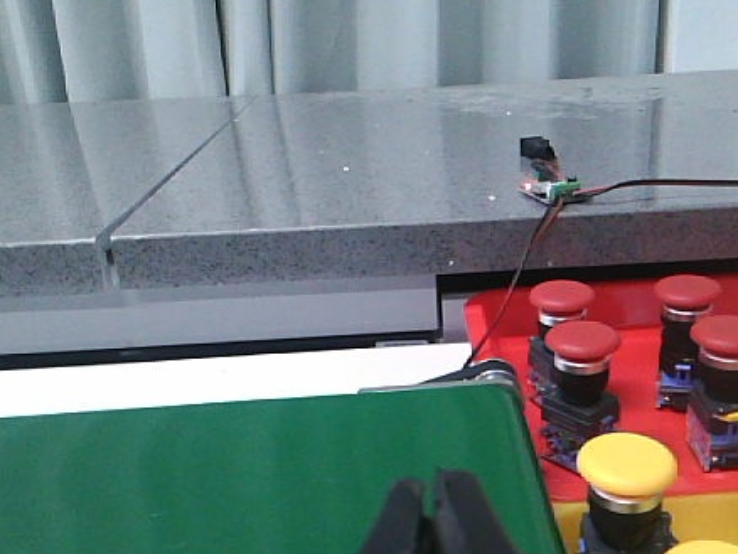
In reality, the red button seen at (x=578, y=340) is 36 mm wide.
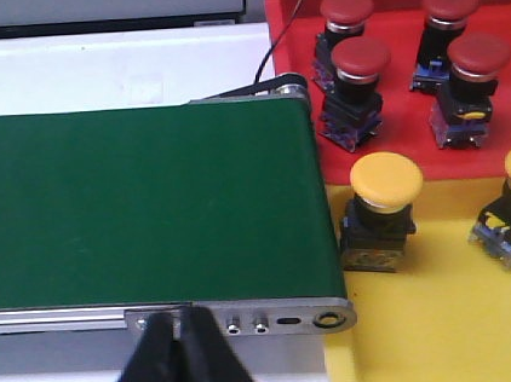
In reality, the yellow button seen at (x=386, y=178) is 35 mm wide.
